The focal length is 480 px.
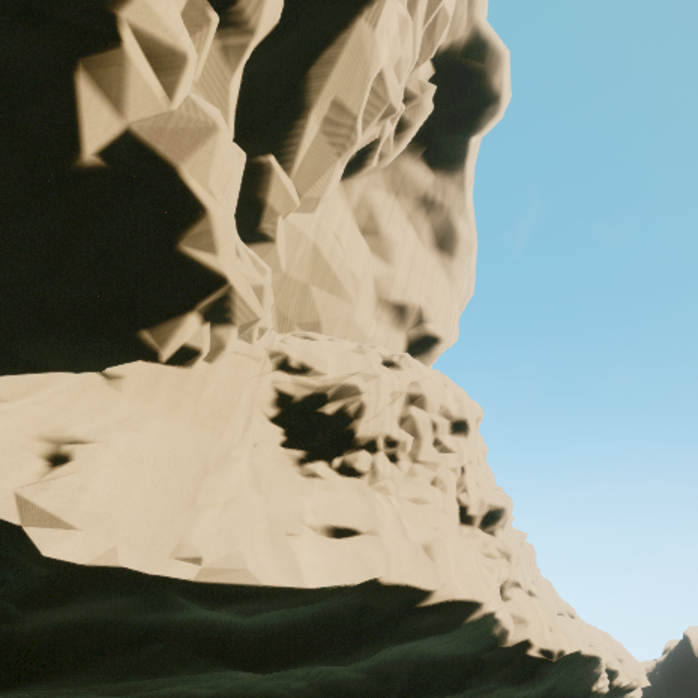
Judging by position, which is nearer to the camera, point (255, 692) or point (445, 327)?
point (255, 692)

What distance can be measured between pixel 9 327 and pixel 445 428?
10.2 m

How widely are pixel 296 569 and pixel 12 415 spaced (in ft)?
15.1

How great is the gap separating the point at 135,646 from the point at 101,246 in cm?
714

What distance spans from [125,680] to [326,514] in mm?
3473

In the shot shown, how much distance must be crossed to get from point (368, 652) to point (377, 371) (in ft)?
26.8

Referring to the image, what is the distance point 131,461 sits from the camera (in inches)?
250

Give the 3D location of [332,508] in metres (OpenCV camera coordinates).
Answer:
(-0.27, 2.72, 7.94)

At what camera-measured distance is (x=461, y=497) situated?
37.9 ft

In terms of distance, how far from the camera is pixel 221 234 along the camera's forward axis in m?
10.3

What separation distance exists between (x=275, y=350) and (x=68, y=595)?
32.9 feet

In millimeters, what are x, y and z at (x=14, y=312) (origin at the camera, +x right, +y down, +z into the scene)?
(-6339, -630, 9497)

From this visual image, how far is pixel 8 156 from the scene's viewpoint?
8.81m

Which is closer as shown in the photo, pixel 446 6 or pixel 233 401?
pixel 233 401

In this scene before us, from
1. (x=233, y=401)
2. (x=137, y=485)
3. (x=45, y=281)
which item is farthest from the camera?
(x=233, y=401)

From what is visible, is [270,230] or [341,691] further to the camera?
[270,230]

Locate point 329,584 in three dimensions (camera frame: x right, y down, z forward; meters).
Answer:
(-0.20, 2.42, 4.71)

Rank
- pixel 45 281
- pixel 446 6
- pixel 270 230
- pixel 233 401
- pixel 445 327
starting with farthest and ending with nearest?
1. pixel 445 327
2. pixel 446 6
3. pixel 270 230
4. pixel 233 401
5. pixel 45 281

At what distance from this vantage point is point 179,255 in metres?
9.96

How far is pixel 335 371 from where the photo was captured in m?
13.9

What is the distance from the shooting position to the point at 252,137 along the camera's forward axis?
569 inches

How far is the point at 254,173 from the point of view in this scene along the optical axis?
48.8ft

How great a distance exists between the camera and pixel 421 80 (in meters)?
21.7
